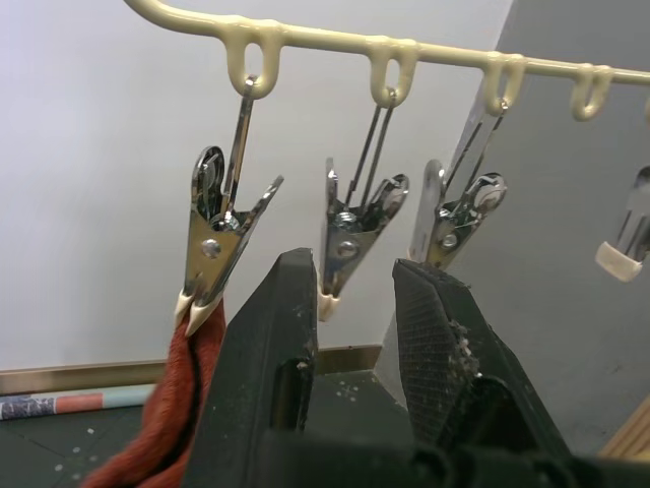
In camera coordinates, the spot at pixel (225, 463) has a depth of 5cm.
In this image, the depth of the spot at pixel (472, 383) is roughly 6cm.
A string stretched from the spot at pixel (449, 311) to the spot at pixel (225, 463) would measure 5cm.
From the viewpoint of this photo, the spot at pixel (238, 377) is 6cm away.
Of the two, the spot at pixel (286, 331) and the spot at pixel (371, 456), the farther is the spot at pixel (286, 331).
